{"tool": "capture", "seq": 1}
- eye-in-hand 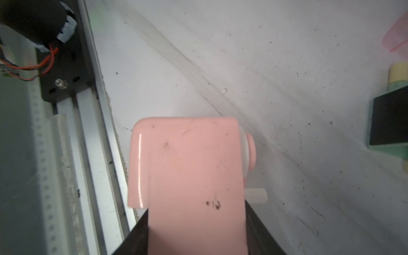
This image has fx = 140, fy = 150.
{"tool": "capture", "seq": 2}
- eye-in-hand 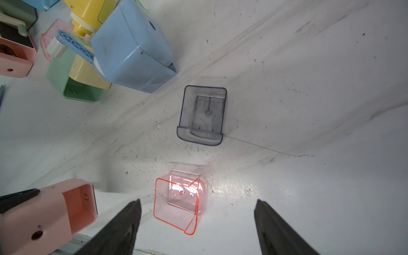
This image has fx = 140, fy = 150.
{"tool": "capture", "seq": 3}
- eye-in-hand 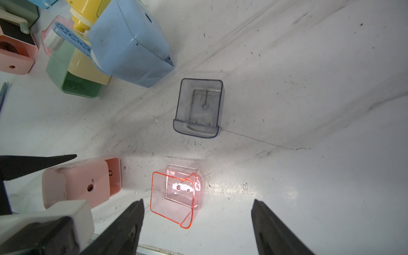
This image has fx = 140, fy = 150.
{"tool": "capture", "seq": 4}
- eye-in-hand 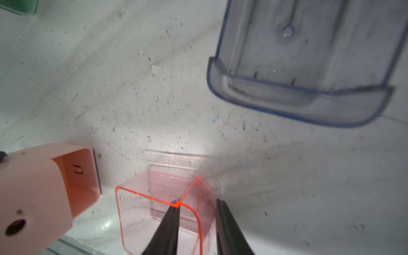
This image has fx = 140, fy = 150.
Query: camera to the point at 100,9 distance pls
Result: 10 centimeters.
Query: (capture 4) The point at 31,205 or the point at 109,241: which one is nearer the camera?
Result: The point at 31,205.
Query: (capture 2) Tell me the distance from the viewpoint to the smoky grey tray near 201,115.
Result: 19 centimeters.
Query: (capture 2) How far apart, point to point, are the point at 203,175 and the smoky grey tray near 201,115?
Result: 8 centimeters.
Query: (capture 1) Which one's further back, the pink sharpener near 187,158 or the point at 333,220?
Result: The point at 333,220.
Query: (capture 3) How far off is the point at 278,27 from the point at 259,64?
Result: 4 centimeters.
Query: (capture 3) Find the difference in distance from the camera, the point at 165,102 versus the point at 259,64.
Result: 4 centimeters.
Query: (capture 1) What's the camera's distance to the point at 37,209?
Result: 16 centimeters.
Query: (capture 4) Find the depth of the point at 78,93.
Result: 13 centimeters.
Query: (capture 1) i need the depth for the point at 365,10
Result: 17 centimeters.
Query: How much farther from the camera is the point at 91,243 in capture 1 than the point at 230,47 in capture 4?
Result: 7 centimeters.
